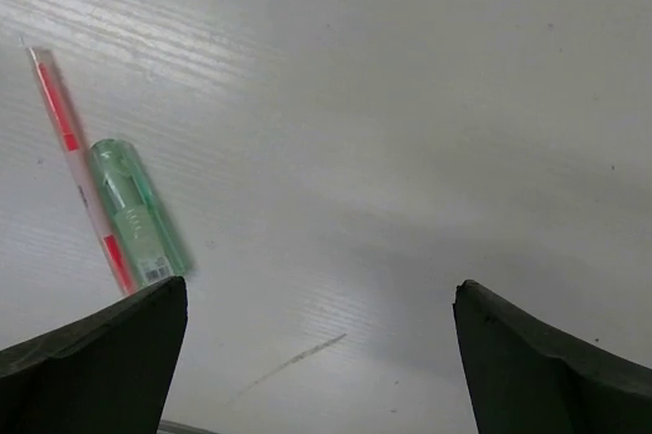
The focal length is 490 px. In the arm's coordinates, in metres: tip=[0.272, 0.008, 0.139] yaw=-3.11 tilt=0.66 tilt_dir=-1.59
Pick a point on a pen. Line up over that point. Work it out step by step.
Pen: pixel (57, 102)
Spot straight below the gripper: (321, 213)
Error right in the picture ≈ -0.135 m
Error up in the picture ≈ 0.060 m
Picture right, in the arm's axes = (cos(yaw), sin(yaw)) = (cos(-3.11), sin(-3.11)) = (-1.000, -0.032)
Picture up, in the arm's axes = (-sin(yaw), cos(yaw)) = (0.032, -1.000)
Move = error right × picture right + error up × picture up = -0.135 × (-1.000, -0.032) + 0.060 × (0.032, -1.000) = (0.137, -0.056) m
New position = tip + move = (0.272, 0.008) + (0.137, -0.056) = (0.409, -0.048) m
Length of the move = √(0.137² + (-0.056)²) = 0.148 m
Lined up before moving (within 0.02 m)? 0.148 ≥ 0.02, so no
